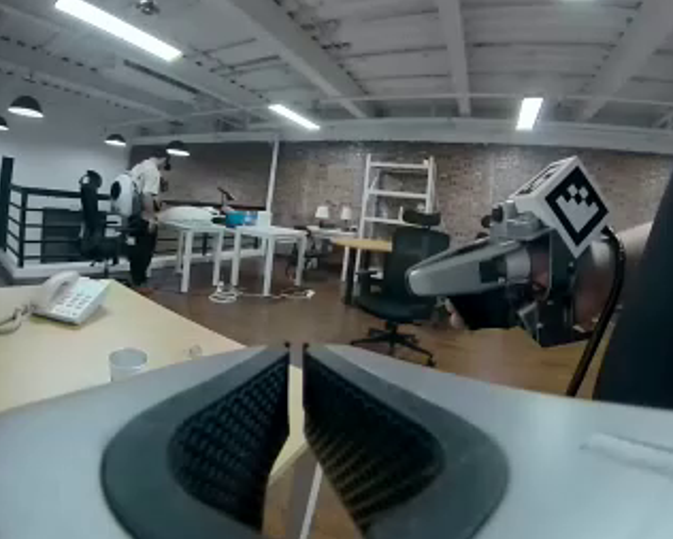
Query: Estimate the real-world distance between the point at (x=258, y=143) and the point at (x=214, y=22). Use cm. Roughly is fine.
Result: 287 centimetres
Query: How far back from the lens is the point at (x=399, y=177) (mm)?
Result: 5092 millimetres
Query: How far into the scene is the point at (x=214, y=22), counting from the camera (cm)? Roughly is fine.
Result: 253 centimetres
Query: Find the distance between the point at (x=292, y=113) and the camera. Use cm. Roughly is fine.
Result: 438 centimetres
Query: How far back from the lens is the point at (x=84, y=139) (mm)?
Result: 4308 millimetres
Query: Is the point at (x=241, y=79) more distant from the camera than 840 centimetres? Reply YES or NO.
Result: NO
